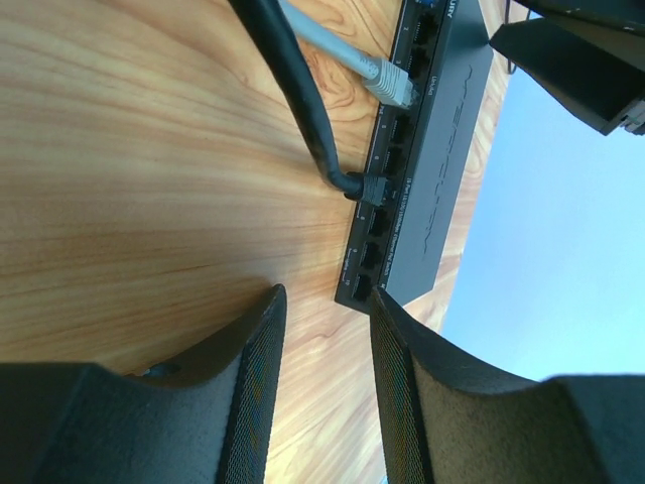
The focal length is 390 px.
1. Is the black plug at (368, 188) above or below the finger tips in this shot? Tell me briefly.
The black plug at (368, 188) appears above the finger tips in the shot.
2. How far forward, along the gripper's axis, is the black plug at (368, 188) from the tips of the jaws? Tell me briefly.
38 mm in the pointing direction.
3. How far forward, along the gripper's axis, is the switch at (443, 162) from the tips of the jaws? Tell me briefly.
90 mm in the pointing direction.
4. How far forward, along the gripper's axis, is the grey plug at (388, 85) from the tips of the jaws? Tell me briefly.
66 mm in the pointing direction.
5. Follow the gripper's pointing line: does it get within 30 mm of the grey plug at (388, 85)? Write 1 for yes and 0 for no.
0
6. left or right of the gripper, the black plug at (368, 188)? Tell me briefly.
Hmm, right.
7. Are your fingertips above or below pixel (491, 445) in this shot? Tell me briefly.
In the shot, the fingertips are above pixel (491, 445).
